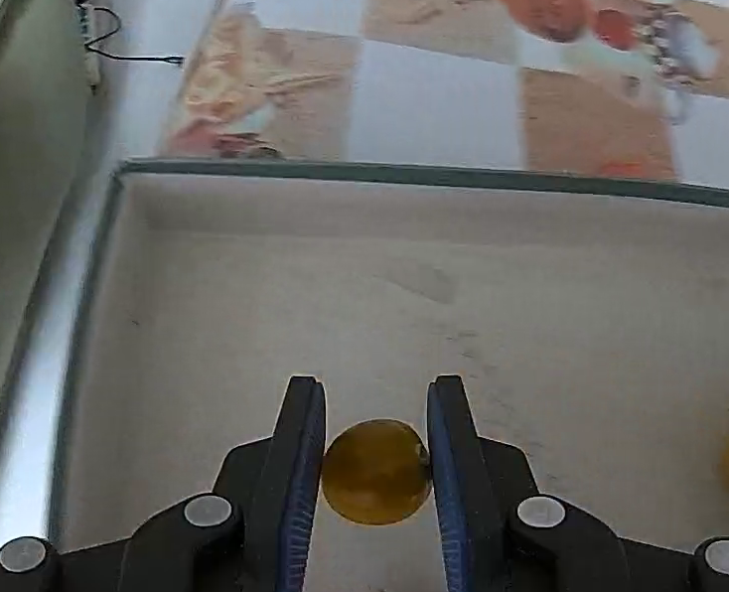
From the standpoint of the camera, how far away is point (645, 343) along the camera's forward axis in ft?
0.58

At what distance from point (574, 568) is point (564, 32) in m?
0.23

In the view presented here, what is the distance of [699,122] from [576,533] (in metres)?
0.20

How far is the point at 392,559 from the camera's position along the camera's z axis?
0.496 ft

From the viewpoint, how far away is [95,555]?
78 mm

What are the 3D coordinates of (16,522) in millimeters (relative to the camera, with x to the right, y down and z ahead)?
(-419, 284, 621)

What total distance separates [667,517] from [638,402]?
0.119ft

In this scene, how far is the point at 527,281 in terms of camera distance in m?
0.18

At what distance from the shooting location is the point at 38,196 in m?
0.63

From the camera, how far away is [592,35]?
9.17 inches

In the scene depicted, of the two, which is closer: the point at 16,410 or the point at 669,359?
the point at 669,359

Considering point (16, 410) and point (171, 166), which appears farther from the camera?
point (16, 410)

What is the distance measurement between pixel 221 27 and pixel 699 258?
20.4cm

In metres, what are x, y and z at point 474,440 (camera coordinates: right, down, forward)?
(0.018, 0.024, 0.099)

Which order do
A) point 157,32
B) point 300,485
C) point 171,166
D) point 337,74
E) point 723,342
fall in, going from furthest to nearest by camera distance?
point 157,32 > point 337,74 > point 723,342 > point 171,166 > point 300,485

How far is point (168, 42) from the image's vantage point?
3.149 ft

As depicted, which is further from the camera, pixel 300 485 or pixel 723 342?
pixel 723 342

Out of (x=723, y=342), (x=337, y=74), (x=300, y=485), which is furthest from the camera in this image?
(x=337, y=74)

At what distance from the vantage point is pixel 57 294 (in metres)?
0.74

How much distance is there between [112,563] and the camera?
0.08 metres

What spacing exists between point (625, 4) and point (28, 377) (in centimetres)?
75.3

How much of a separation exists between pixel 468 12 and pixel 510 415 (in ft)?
0.55

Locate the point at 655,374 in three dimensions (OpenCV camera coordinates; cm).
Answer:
(8.8, 2.6, 17.2)
